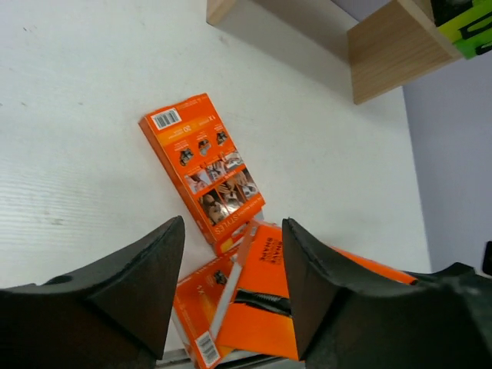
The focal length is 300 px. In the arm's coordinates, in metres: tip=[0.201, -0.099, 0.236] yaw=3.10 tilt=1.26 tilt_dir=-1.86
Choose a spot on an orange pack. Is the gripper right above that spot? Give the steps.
Orange pack: pixel (187, 134)
Going straight down, the gripper lands at: (115, 250)
Error right in the image: about 0.060 m
Error up in the image: about 0.143 m
Image right, in the arm's axes = (cos(yaw), sin(yaw)) = (cos(3.10), sin(3.10)) = (-0.999, 0.042)
Image up, in the arm's axes = (-sin(yaw), cos(yaw)) = (-0.042, -0.999)
Move = error right * image right + error up * image up = 0.060 * (-0.999, 0.042) + 0.143 * (-0.042, -0.999) = (-0.066, -0.140) m
New position = tip + move = (0.201, -0.099) + (-0.066, -0.140) = (0.135, -0.239) m
Length of the move = sqrt((-0.066)^2 + (-0.140)^2) = 0.155 m
Lined up (within 0.02 m)? 0.155 >= 0.02, so no
